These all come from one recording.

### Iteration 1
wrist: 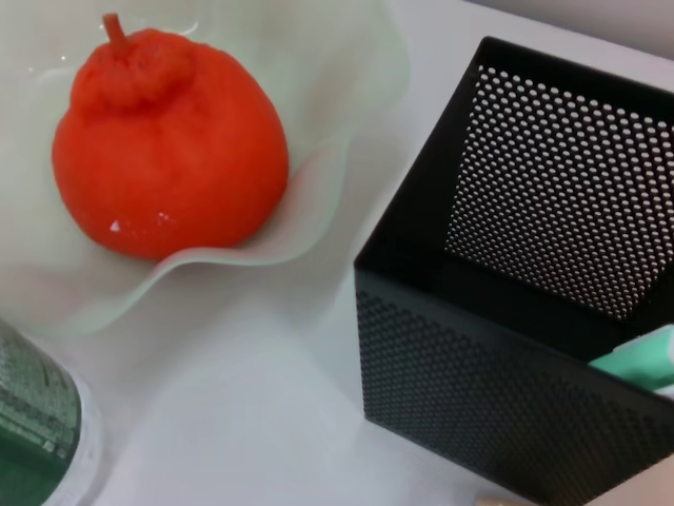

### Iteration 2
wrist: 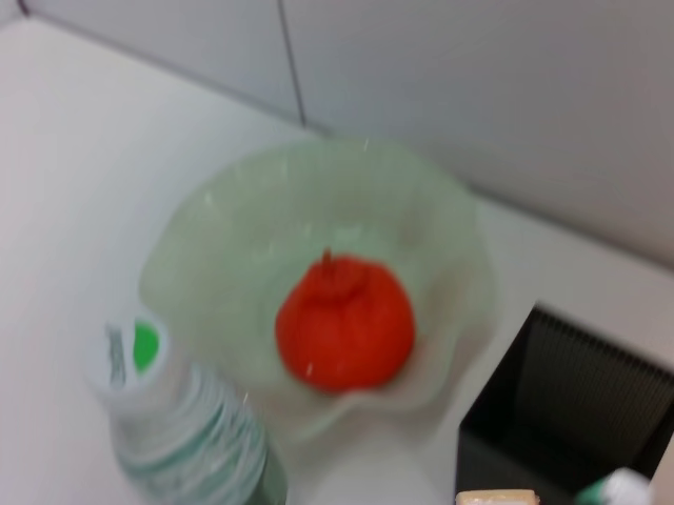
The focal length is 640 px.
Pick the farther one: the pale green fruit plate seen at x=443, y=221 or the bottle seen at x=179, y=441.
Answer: The pale green fruit plate is more distant.
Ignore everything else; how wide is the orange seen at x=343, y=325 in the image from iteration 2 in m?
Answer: 0.081 m wide.
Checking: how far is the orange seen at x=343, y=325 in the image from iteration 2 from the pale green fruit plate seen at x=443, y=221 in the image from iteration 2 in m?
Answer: They're about 0.104 m apart.
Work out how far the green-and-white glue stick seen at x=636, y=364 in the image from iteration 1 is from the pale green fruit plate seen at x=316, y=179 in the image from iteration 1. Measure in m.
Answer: Approximately 0.130 m.
